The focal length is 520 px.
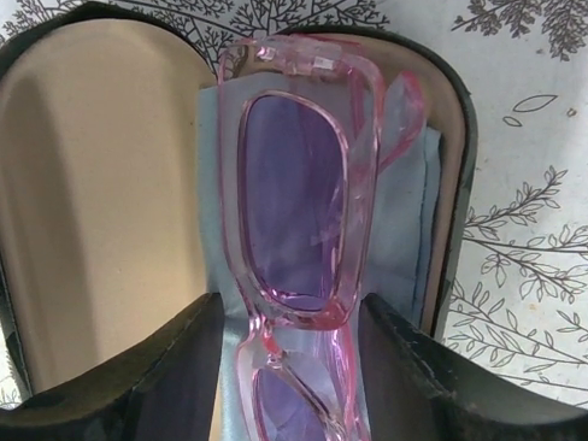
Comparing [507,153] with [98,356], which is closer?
[507,153]

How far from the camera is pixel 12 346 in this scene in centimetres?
14.6

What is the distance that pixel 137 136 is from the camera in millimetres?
129

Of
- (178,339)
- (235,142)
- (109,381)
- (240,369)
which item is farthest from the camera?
(240,369)

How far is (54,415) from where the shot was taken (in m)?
0.065

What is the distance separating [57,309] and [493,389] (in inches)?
4.52

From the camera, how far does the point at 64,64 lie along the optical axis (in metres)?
0.117

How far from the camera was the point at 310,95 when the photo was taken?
11.7 centimetres

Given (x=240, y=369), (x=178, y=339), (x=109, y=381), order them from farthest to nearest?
(x=240, y=369), (x=178, y=339), (x=109, y=381)

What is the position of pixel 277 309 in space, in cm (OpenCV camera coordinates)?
(-0.4, 2.4, 13.8)

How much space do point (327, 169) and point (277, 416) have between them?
7.7 centimetres

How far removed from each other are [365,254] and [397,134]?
29 mm

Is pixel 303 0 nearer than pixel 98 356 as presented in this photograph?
Yes

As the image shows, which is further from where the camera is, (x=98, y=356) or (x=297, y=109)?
(x=98, y=356)

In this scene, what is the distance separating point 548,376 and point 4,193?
6.16 inches

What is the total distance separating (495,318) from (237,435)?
86 millimetres

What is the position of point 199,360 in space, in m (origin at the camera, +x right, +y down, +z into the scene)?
(-0.021, 0.031, 0.113)

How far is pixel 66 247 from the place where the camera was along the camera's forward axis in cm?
13.6

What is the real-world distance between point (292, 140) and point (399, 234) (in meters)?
0.033

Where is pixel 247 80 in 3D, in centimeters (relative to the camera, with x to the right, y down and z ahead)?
(-1.1, -3.2, 12.1)

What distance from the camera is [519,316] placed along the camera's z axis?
0.147 meters

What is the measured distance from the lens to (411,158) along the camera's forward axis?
117 millimetres

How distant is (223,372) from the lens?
0.153 m
